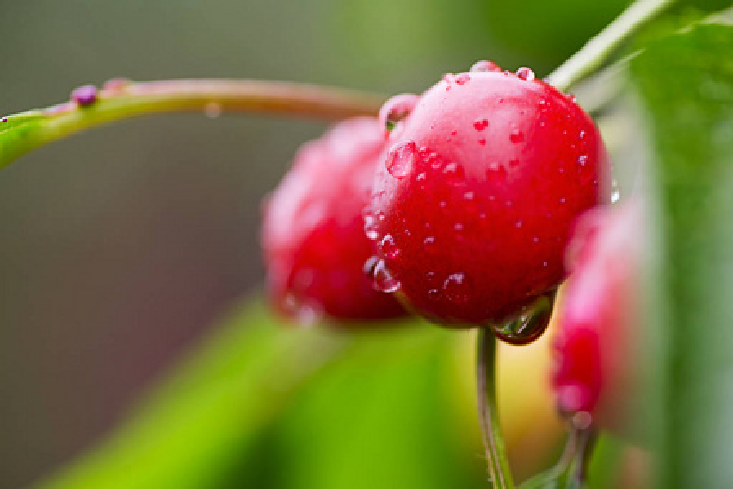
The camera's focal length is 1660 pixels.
At what distance from the camera does the ripe cherry located at (484,199) appear?
A. 3.2 inches
B. 4.6 inches
B. 4.6 inches
teleop here, will the ripe cherry located at (484,199) fit between the pads at 1.8 inches open?
A. No
B. Yes
B. Yes
